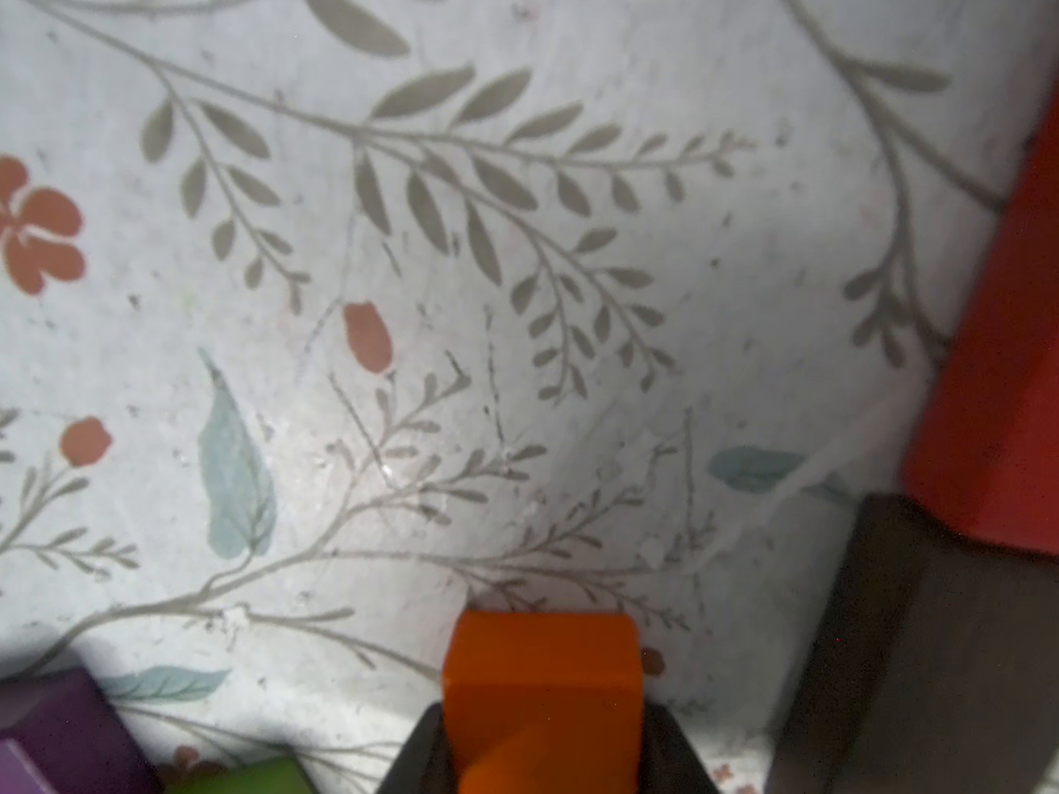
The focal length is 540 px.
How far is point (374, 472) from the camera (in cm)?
8.3
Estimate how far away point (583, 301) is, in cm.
7.2
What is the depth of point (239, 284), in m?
0.07
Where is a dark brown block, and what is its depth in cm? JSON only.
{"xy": [965, 644], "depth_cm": 7.0}
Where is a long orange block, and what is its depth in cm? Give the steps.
Location: (541, 678)
Edge pixels: (454, 764), (637, 764)
Size in pixels = 637 − 454 = 183 px
Physical size ≈ 2.8 cm
Distance = focal length × physical size / size in pixels = 540 × 2.8 / 183 = 8.3 cm
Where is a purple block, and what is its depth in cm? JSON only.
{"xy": [25, 771], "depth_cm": 8.9}
